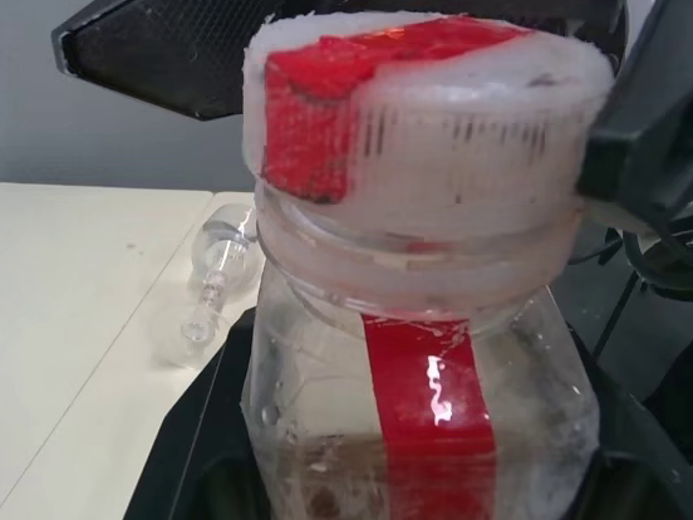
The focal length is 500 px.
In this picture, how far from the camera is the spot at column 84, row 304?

I'd say 46.7 cm.

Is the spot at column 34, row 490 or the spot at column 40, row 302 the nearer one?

Pretty sure it's the spot at column 34, row 490.

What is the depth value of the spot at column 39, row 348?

The camera is 41.9 cm from the spot at column 39, row 348.

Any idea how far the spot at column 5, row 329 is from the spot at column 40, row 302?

Straight line: 4.1 cm.

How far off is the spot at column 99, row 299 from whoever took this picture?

47.4 cm.

